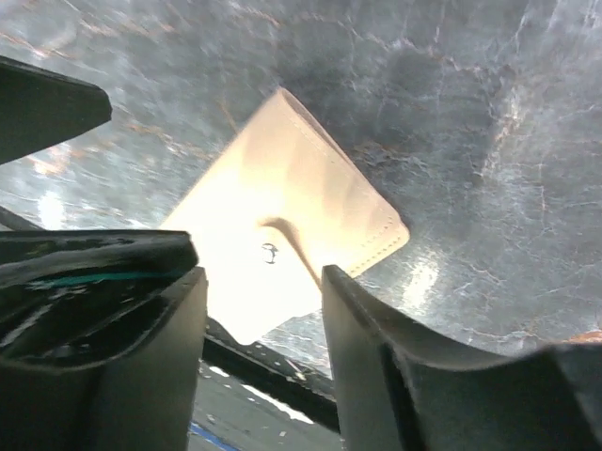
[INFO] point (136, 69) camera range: 188mm
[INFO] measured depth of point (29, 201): 248mm
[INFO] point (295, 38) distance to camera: 160mm
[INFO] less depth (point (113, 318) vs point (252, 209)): point (113, 318)
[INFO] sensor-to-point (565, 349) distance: 35mm
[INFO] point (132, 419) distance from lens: 65mm
